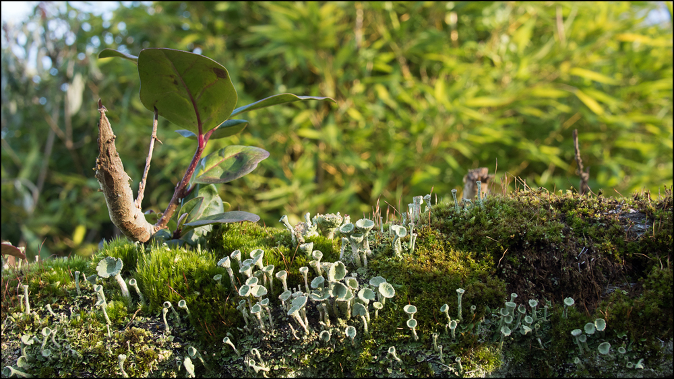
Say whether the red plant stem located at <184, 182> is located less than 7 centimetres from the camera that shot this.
nope
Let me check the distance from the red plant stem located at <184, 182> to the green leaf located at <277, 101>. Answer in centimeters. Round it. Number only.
4
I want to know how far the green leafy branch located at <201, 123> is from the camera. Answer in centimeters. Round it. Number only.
15
